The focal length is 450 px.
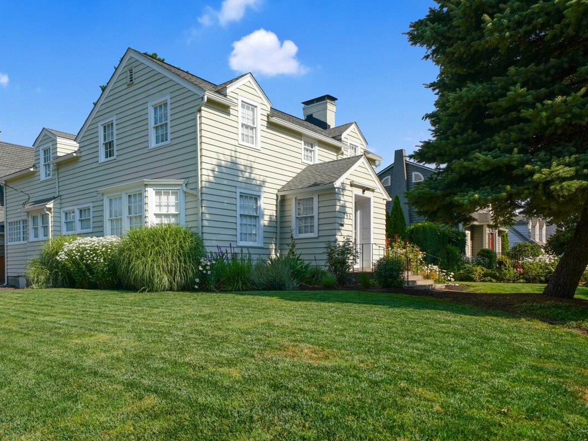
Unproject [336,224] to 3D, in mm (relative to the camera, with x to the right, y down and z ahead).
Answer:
(1326, 138, 14064)

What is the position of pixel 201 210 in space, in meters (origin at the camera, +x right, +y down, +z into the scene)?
(-2.67, -0.28, 12.87)

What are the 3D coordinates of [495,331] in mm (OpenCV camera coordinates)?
(2591, 1426, 5856)

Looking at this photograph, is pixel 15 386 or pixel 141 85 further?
pixel 141 85

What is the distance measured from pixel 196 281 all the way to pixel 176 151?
451 centimetres

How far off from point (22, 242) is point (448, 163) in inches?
741

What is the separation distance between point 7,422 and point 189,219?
10.1 meters

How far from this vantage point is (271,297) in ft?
29.5

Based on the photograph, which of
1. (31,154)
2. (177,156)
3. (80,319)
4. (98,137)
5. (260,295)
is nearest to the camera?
(80,319)

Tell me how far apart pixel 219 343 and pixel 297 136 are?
12.5 m

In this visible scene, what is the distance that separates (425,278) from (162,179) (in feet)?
28.5

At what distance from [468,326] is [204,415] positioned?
4.17m

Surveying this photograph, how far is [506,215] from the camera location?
912cm

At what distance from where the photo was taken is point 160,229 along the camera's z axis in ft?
37.8

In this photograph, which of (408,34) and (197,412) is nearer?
(197,412)

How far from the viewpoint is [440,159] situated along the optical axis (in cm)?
895

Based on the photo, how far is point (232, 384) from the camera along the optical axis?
373 centimetres

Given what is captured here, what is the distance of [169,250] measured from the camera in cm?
1116

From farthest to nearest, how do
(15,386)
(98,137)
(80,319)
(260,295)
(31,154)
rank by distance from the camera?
(31,154), (98,137), (260,295), (80,319), (15,386)

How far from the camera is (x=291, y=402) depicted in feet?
11.0

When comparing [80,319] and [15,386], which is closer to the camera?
[15,386]

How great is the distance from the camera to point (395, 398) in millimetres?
3399

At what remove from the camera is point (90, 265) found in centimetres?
1264
